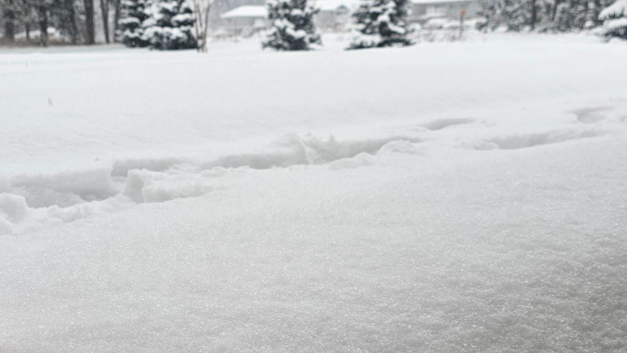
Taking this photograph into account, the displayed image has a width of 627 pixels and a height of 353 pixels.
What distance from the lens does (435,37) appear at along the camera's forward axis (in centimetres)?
2081

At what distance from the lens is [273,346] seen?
1158 mm

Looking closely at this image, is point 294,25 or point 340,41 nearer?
point 294,25

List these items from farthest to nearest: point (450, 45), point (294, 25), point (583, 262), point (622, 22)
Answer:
point (294, 25) > point (622, 22) > point (450, 45) > point (583, 262)

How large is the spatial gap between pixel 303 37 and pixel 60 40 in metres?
10.2

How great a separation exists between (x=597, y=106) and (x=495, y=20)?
87.5ft

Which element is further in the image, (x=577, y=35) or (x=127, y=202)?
(x=577, y=35)

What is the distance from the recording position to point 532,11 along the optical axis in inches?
1075

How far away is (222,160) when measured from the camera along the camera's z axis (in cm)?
289

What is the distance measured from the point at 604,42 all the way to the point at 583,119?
45.8 feet

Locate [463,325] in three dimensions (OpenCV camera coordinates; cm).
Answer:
(34, 34, 126)

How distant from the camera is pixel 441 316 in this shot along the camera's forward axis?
1.28 metres

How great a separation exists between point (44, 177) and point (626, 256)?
2.31 m

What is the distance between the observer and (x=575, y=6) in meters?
26.6

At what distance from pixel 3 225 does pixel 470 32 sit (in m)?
26.4

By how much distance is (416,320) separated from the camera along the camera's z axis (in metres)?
1.26

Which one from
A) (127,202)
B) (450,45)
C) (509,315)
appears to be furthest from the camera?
(450,45)

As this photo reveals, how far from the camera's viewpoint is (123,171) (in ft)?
8.81

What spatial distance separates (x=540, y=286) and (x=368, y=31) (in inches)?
661

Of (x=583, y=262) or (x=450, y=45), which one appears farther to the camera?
(x=450, y=45)

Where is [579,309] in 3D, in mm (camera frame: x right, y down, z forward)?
(635, 321, 1357)

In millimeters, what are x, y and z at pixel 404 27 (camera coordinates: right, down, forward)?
(2843, -4733, 17428)

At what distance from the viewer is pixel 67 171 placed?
2.48 m
